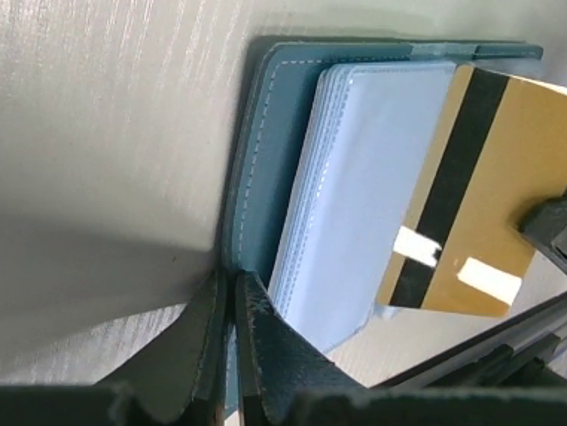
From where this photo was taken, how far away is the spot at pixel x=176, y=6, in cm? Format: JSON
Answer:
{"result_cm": 10.6}
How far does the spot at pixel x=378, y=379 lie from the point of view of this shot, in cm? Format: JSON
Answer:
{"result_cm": 29.0}
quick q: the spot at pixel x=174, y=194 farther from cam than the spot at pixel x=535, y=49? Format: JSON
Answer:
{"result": false}
